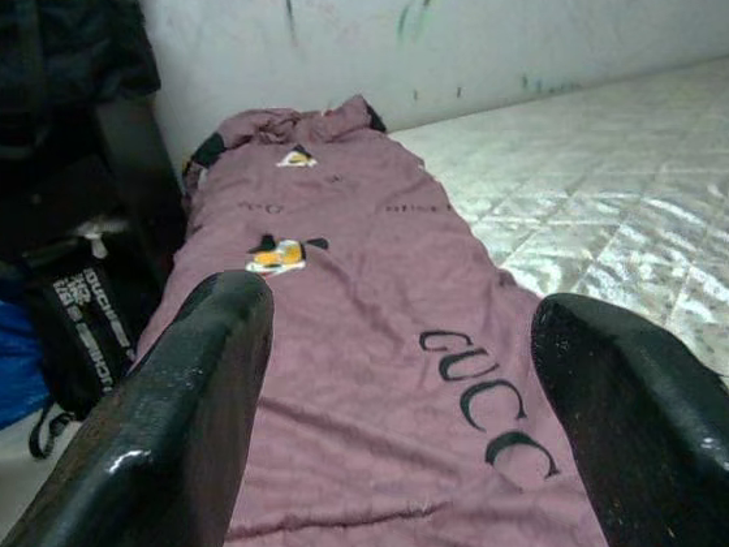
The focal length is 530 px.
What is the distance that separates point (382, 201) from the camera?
84.9 centimetres

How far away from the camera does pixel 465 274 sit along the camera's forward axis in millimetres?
559

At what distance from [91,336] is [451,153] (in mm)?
867

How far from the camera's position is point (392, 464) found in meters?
0.339

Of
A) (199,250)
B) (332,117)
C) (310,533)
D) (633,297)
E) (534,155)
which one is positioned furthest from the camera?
(332,117)

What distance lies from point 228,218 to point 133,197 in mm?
321

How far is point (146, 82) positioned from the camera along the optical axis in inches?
41.38

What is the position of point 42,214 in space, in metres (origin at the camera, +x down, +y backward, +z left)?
(-0.116, -1.041, 0.633)

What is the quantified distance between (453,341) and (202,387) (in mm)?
396

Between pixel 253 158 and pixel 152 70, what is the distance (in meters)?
0.265

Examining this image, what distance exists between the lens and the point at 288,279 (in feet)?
2.172

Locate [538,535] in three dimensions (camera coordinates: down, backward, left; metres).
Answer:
(0.128, -0.255, -0.085)

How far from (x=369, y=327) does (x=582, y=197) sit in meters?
0.435

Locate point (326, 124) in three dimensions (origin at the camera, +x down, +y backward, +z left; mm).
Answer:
(-374, -1324, 97)

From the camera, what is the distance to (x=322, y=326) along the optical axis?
533 millimetres

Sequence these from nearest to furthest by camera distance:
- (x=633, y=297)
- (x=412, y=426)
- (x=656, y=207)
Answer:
(x=412, y=426), (x=633, y=297), (x=656, y=207)

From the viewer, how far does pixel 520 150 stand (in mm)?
1050

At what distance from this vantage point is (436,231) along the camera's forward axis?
70.4 cm

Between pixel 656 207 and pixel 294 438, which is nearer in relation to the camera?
pixel 294 438

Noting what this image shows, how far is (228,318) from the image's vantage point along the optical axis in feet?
0.263

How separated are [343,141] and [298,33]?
32.1cm

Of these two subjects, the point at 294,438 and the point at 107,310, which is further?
the point at 107,310

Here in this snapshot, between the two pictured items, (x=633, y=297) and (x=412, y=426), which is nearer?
(x=412, y=426)
